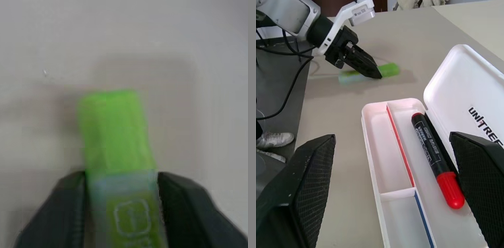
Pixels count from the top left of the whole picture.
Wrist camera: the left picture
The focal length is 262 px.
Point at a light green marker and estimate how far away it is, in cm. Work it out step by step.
Position in the image: (119, 165)
Opposite edges: (92, 214), (159, 200)
Size in the image = sqrt((159 - 92)**2 + (214 - 200)**2) = 68 px
Actual size ~ 2.4 cm
Distance from the camera = focal length * actual size / size in the image = 262 * 2.4 / 68 = 9.2 cm
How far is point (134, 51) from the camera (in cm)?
11.6
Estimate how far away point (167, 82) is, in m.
0.11
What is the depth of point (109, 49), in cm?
11.5
